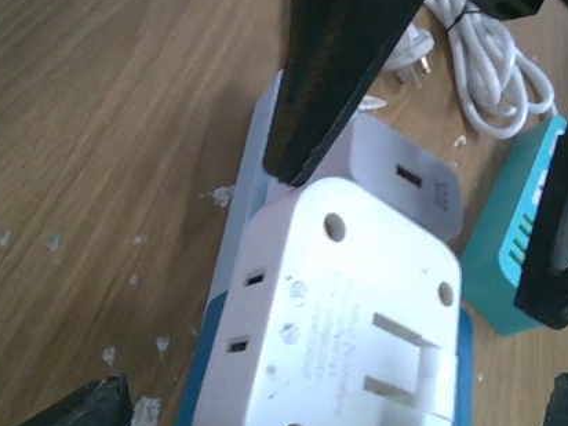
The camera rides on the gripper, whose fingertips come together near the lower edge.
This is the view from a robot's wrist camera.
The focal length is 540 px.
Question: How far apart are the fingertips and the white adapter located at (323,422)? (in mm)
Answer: 5 mm.

